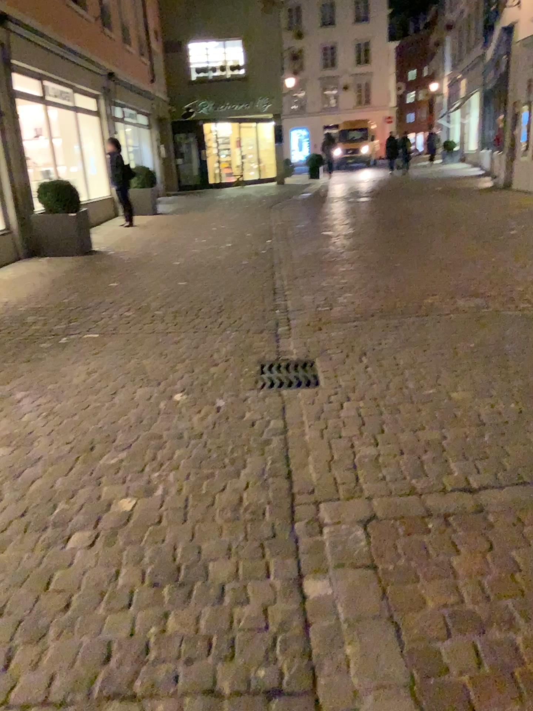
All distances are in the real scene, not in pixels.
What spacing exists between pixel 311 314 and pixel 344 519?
2842mm

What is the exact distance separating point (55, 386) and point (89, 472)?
1.16 m

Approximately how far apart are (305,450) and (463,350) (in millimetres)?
1666

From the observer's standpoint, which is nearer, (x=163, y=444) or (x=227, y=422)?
(x=163, y=444)

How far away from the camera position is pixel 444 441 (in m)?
2.74

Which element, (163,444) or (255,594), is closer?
(255,594)

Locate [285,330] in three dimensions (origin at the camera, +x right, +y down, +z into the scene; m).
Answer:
(0.16, -0.13, 4.53)

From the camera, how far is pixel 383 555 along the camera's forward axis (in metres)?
2.01

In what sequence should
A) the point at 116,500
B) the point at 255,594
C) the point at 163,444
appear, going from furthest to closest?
the point at 163,444 > the point at 116,500 > the point at 255,594

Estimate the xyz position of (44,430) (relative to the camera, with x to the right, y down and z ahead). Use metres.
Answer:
(-1.13, 0.42, 3.03)

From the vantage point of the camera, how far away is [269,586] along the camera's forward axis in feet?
6.23

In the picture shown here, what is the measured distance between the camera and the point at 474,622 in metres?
1.70

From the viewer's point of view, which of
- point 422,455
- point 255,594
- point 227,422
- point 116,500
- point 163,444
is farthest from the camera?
point 227,422

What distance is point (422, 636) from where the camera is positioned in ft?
5.47

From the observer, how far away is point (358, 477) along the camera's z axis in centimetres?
249

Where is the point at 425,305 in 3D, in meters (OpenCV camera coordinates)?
(1.33, -0.35, 4.92)

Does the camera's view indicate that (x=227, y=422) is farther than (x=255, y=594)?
Yes

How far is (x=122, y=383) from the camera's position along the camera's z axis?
3.63m

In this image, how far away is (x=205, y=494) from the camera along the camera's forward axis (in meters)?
2.41

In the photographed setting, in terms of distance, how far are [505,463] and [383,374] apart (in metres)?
1.14

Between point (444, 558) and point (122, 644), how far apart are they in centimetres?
106

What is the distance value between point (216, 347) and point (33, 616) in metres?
2.61

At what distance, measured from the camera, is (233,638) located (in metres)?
1.69
